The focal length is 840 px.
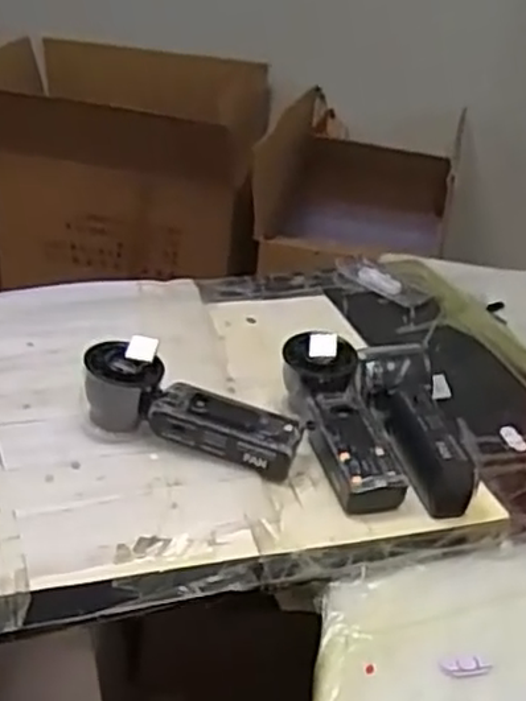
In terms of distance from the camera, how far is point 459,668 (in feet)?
1.53

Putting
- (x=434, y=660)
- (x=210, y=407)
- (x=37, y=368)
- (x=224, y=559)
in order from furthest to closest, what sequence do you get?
1. (x=37, y=368)
2. (x=210, y=407)
3. (x=224, y=559)
4. (x=434, y=660)

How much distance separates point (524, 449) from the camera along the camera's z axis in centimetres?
66.4

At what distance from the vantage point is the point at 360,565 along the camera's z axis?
20.76 inches

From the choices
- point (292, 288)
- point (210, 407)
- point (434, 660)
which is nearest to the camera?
point (434, 660)

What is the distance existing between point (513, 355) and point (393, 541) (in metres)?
0.33

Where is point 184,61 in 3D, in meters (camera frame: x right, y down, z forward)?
(-0.174, -0.615, 1.933)

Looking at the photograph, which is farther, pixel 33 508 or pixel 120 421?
pixel 120 421

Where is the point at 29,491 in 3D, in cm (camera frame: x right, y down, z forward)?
(-16.1, 9.8, 56.1)

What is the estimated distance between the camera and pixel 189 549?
0.52m

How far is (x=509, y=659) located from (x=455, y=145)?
150.0 cm

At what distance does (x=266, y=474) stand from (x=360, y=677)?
17.5cm

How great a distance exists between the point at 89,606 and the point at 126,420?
0.17 m

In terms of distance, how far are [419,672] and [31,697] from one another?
959 mm

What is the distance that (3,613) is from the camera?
463 mm

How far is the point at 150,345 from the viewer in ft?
2.03

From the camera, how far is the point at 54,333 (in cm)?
77.2

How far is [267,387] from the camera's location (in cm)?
72.0

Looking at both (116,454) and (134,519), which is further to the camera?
(116,454)

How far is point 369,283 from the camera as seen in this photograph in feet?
3.03

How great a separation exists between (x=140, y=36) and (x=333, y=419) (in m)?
1.62

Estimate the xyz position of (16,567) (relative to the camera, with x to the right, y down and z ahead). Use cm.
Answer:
(-15.1, 13.2, 49.1)

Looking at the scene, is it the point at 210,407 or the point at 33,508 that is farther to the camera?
the point at 210,407
